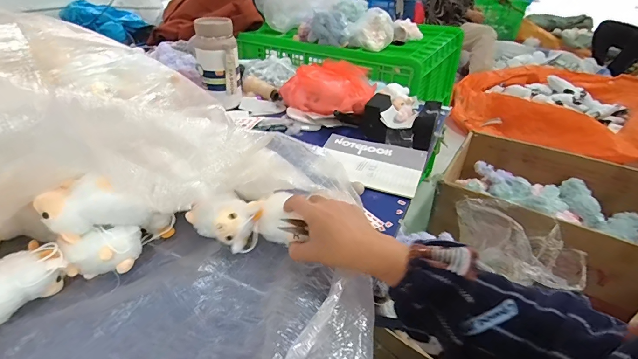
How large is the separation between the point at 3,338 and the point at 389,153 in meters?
0.600

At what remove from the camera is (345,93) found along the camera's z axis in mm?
805

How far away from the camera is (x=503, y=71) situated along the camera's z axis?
2280 mm

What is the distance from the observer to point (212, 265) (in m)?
0.435

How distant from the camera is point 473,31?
228.6cm

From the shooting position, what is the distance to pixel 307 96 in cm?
83.0

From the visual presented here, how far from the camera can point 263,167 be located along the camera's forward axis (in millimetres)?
467

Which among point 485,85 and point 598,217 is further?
point 485,85

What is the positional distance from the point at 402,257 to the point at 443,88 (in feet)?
3.470

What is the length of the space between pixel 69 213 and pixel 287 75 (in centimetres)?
73.0

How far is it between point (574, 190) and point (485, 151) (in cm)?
33.1

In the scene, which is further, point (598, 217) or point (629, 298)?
point (598, 217)

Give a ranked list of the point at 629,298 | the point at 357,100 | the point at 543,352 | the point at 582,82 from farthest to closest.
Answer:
the point at 582,82, the point at 629,298, the point at 357,100, the point at 543,352

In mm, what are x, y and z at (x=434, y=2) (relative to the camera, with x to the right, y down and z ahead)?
(785, -1206, 2357)

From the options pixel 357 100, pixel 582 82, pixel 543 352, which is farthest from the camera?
pixel 582 82

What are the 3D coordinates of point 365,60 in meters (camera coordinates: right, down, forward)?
(0.132, -0.336, 0.979)

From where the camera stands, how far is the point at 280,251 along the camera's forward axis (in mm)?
470

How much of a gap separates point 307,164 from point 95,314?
0.985 ft

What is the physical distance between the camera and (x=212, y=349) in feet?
1.159

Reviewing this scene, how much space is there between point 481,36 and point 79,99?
2.532 metres

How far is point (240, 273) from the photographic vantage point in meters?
0.438

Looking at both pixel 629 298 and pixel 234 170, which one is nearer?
pixel 234 170

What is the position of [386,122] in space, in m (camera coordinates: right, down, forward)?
(0.145, -0.122, 0.739)
